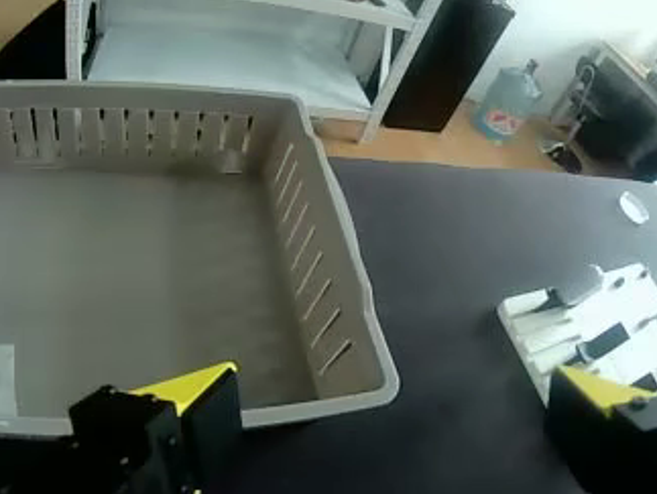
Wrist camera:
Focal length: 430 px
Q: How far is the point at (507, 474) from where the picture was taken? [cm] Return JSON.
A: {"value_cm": 25.5}
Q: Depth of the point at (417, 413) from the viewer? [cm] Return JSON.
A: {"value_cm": 27.2}
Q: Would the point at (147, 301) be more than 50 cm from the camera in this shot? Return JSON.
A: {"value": false}
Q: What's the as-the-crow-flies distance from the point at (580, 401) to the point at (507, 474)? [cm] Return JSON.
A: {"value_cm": 23.3}
